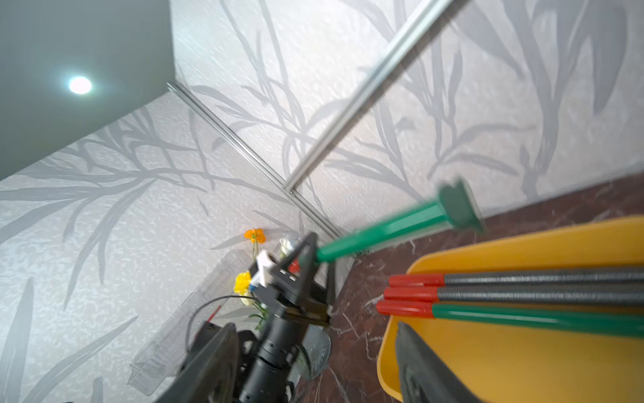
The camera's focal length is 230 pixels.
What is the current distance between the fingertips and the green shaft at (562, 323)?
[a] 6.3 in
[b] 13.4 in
[b] 13.4 in
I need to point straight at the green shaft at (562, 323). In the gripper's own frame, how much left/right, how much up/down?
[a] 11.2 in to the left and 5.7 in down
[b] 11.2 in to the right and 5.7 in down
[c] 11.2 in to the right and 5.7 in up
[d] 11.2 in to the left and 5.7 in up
[b] 11.2 in to the right and 5.7 in down
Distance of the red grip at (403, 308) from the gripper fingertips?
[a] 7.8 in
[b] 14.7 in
[b] 14.7 in
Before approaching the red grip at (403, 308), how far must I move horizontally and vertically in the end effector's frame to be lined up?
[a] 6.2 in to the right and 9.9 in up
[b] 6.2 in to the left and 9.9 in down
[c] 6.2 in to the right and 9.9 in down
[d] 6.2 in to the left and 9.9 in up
[c] 6.2 in to the right and 9.9 in down
